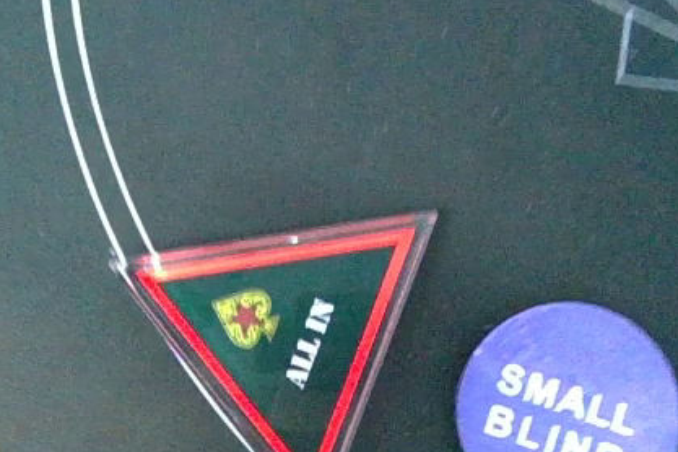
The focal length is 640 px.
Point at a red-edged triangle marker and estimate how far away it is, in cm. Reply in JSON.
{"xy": [280, 319], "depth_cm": 14.0}
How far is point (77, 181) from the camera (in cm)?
14.4
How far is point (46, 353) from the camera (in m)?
0.140
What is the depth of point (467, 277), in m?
0.140
